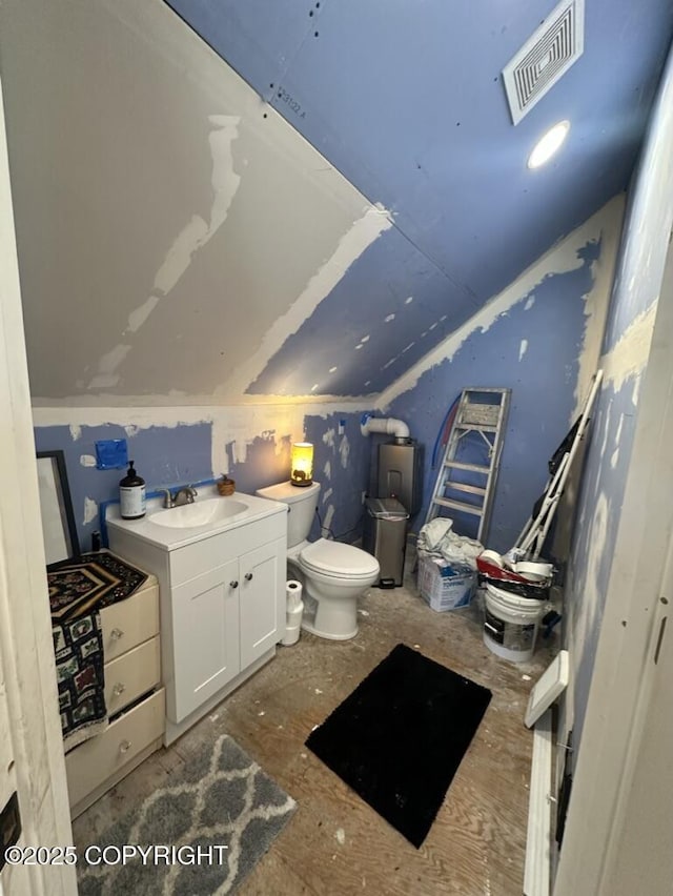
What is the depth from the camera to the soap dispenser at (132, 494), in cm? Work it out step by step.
Opposite edges: (132, 460), (132, 520)
Actual size across the view ≈ 23.7 cm
Size in pixels = 520 - 460 = 60 px
Focal length ≈ 360 px
Depth = focal length * actual size / size in pixels = 360 * 23.7 / 60 = 142.2 cm
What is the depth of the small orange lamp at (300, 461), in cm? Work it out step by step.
Opposite edges: (303, 441), (301, 486)
Actual size across the view ≈ 28.4 cm
Size in pixels = sqrt((303 - 301)^2 + (486 - 441)^2) = 45 px
Depth = focal length * actual size / size in pixels = 360 * 28.4 / 45 = 227.2 cm
